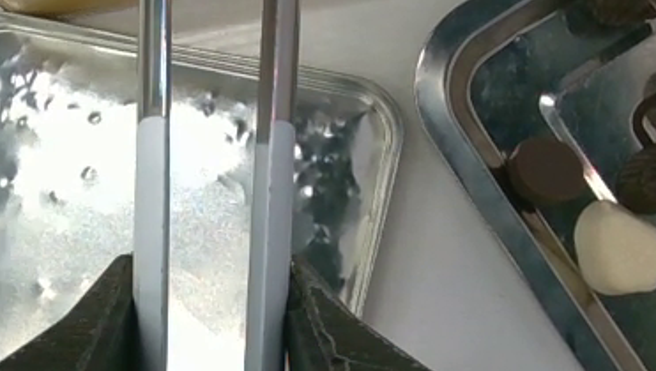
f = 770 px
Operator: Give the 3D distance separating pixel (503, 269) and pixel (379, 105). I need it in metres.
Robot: ~0.076 metres
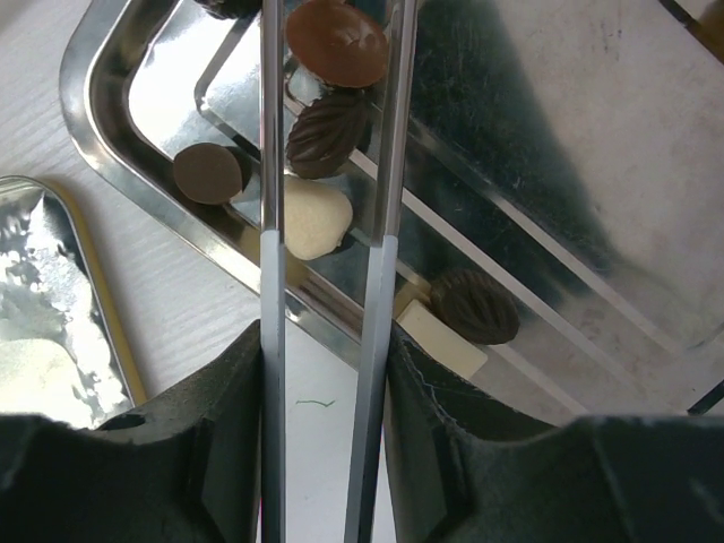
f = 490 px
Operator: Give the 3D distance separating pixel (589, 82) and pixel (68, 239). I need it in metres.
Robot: ~0.209 metres
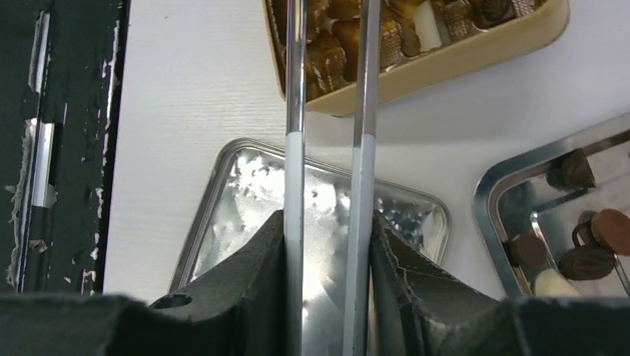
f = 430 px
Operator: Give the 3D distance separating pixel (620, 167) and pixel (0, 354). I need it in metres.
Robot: ~0.383 metres
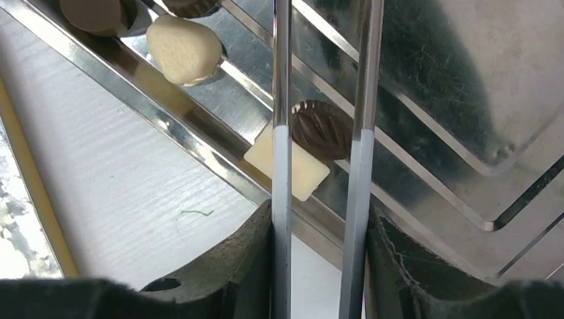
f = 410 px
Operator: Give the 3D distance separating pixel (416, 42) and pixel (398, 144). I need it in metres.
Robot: ~0.050 metres
